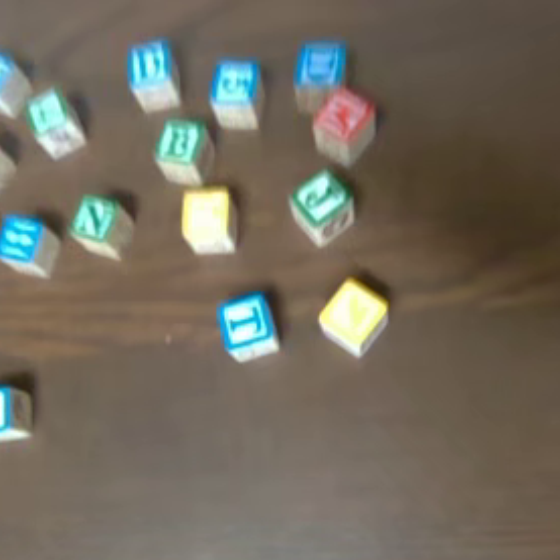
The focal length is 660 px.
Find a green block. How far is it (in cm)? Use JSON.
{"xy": [320, 195], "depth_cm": 41.2}
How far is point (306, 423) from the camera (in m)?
0.412
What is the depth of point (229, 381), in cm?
43.0
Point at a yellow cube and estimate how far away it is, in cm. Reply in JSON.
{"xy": [209, 203], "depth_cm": 42.8}
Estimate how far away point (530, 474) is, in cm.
37.5
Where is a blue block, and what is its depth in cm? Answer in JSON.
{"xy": [235, 83], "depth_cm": 44.5}
